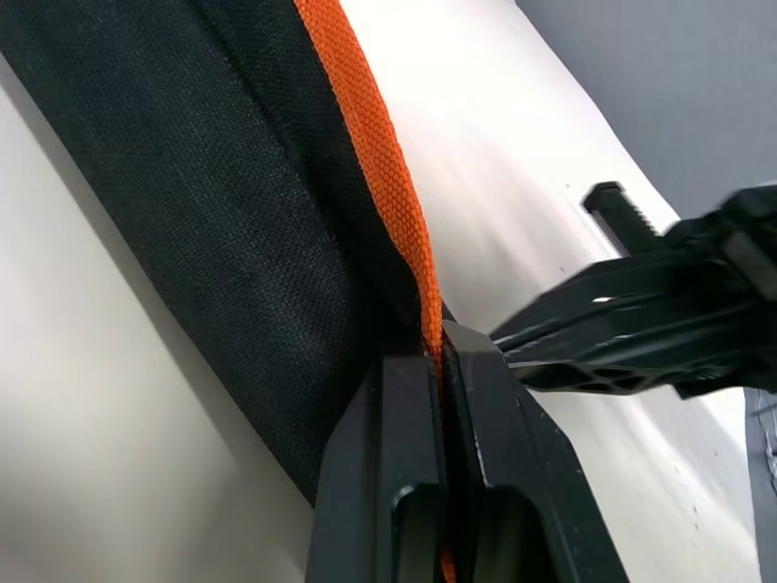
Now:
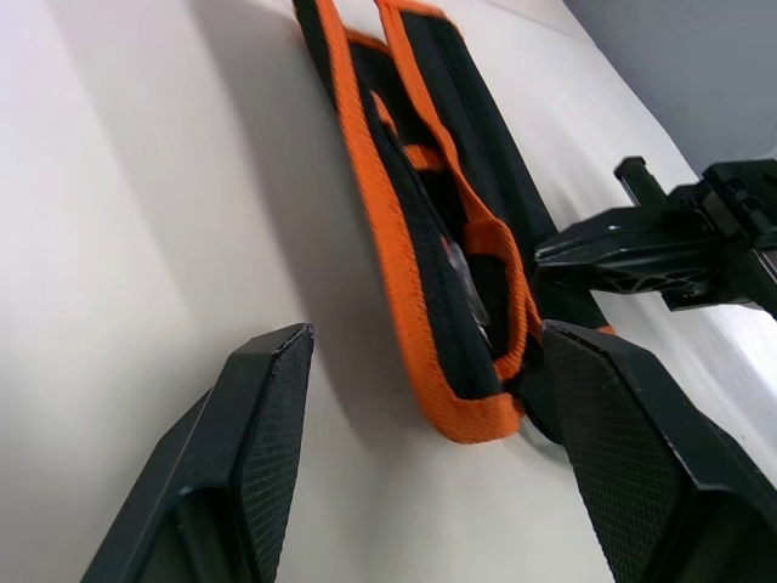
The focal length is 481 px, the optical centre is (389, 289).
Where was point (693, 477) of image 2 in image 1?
on the gripper
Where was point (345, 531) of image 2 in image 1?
out of view
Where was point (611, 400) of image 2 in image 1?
on the gripper
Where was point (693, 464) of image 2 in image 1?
on the gripper
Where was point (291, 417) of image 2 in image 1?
on the gripper
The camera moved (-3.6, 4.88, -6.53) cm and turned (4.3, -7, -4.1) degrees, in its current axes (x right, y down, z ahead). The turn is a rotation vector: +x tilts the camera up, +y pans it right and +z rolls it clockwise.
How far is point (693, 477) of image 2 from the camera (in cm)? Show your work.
Match in image 1: it moves with the camera, so can't triangulate
Depth ~ 5.5 cm
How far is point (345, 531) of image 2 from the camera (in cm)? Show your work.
Match in image 1: out of view, so can't triangulate
Depth ~ 9.5 cm
